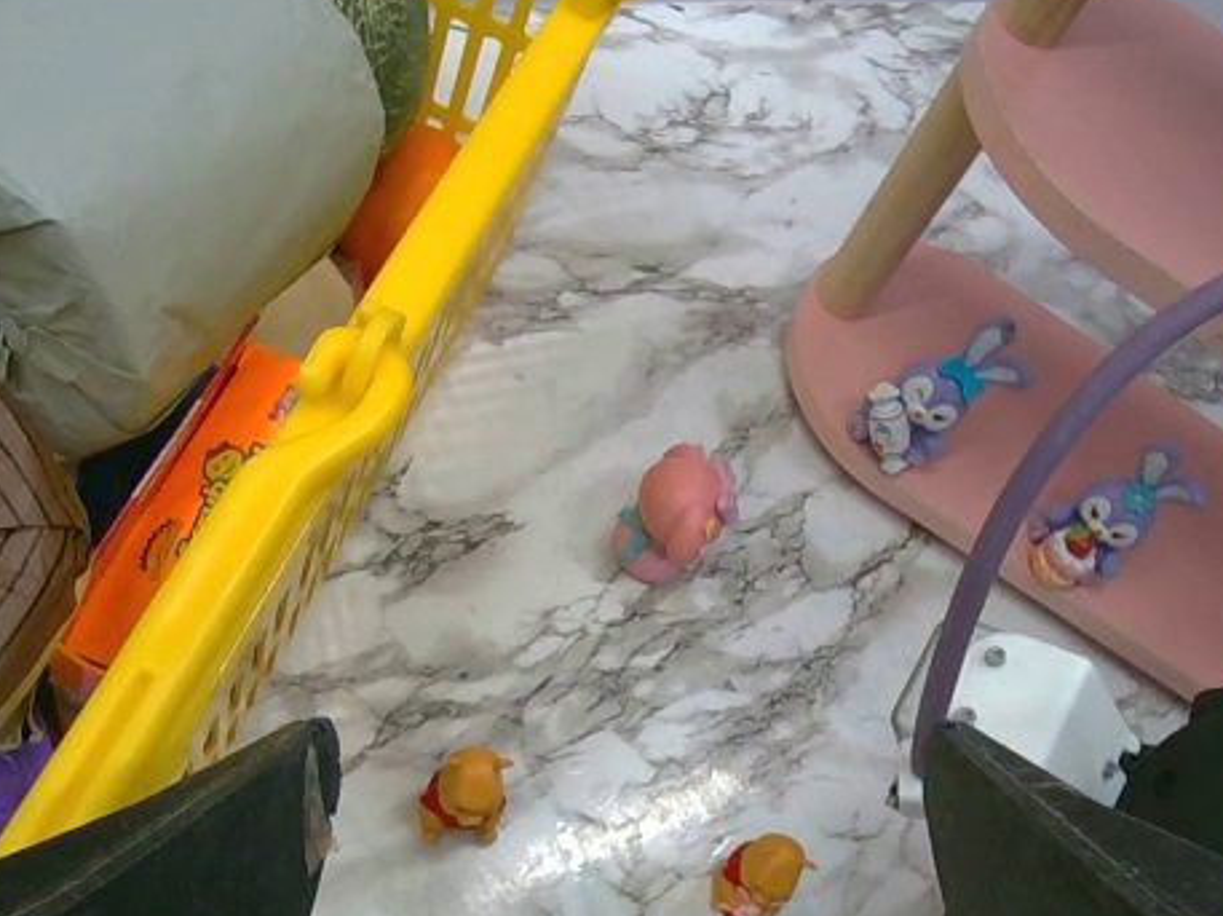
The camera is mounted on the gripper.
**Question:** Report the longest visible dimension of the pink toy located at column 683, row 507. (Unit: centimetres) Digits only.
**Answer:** 6.5

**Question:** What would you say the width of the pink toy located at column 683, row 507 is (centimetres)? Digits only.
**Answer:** 3.9

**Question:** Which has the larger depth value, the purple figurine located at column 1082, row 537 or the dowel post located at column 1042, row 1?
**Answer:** purple figurine

